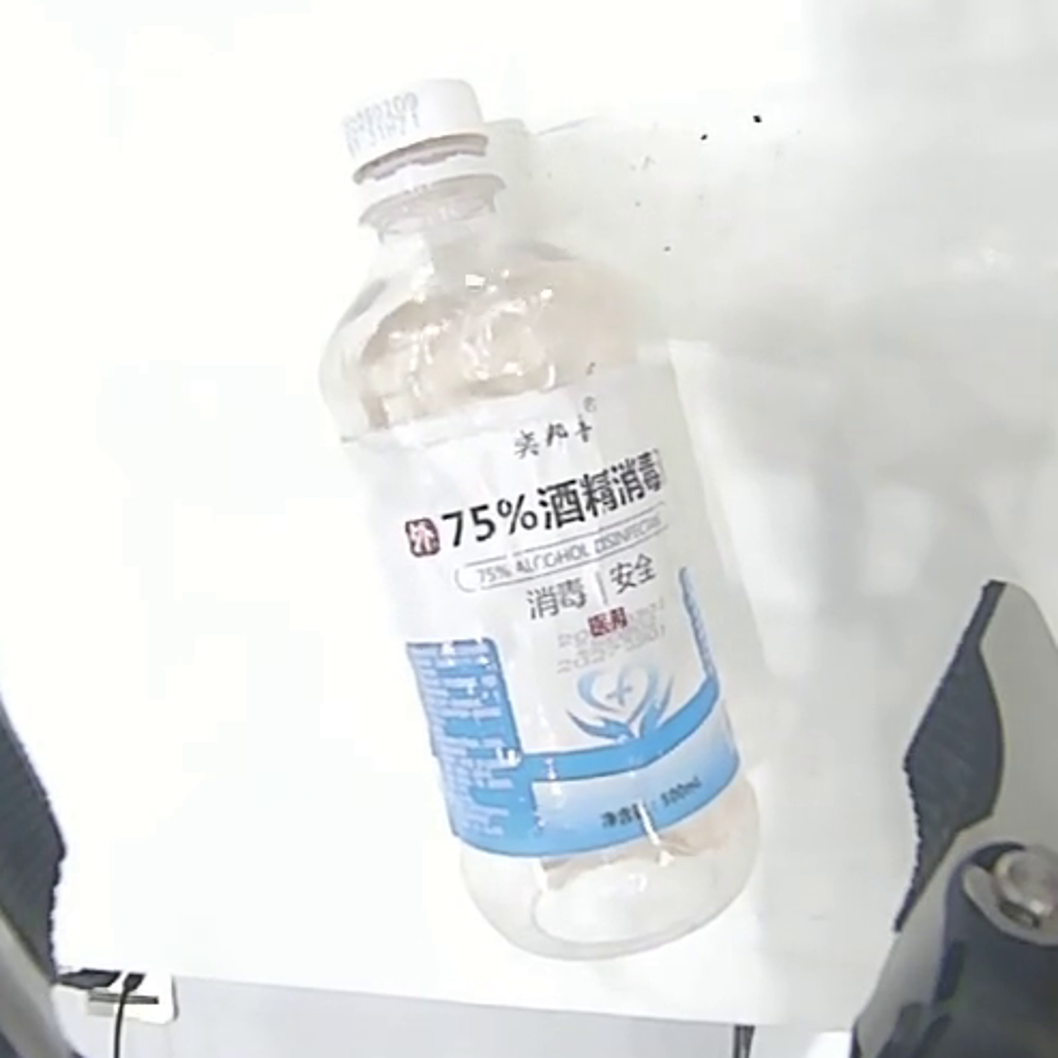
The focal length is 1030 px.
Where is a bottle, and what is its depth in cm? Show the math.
Pixel: (505, 410)
Opposite edges: (413, 87), (659, 941)
Apparent span = sqrt((659 - 413)**2 + (941 - 87)**2) = 889 px
Real span ~ 17.4 cm
Distance = focal length * real span / apparent span = 1030 * 17.4 / 889 = 20.2 cm
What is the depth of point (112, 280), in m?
0.265
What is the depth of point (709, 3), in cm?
22.3
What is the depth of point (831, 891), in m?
0.260
